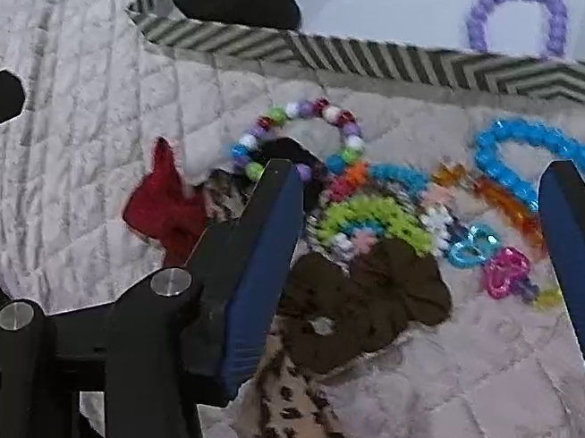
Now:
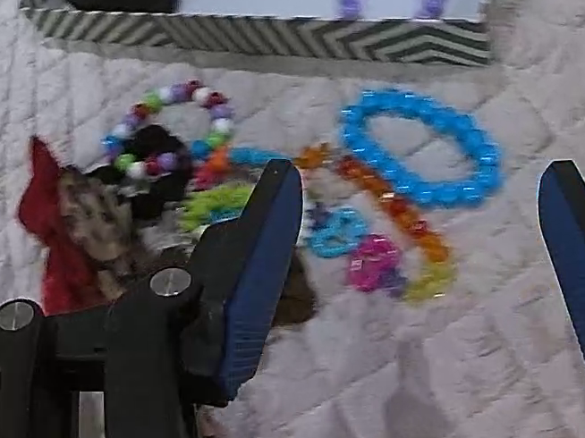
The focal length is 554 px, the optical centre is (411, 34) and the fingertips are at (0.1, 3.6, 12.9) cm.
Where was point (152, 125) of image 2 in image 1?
[282, 138]
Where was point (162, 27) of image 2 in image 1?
[291, 45]
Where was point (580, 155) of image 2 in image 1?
out of view
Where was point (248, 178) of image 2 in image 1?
[383, 192]
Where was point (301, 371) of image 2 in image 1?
[433, 370]
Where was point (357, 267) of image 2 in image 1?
[490, 276]
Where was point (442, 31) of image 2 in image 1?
[575, 71]
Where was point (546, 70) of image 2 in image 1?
out of view
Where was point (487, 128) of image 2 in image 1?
out of view
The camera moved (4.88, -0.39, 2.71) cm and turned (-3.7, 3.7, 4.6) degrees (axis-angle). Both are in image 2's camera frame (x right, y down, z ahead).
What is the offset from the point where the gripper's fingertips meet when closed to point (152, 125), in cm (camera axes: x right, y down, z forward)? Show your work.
Same point in image 1: (282, 138)
Lens distortion: too large to triangulate
Depth ≈ 25.9 cm
Right of the camera ≈ -13.3 cm
Down from the camera ≈ 4.7 cm
From the fingertips = (right, down, depth) − fingertips = (-13.3, 4.7, 25.9) − (0.1, 3.6, 12.9) = (-13.4, 1.1, 13.0) cm
Would the fingertips close on that exact spot? no
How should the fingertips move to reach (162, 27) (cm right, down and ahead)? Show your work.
Same point in image 1: (291, 45)
Lens distortion: too large to triangulate
Depth ≈ 28.3 cm
Right of the camera ≈ -13.7 cm
Down from the camera ≈ -0.4 cm
From the fingertips = (right, down, depth) − fingertips = (-13.7, -0.4, 28.3) − (0.1, 3.6, 12.9) = (-13.8, -4.0, 15.4) cm
Would the fingertips close on that exact spot? no
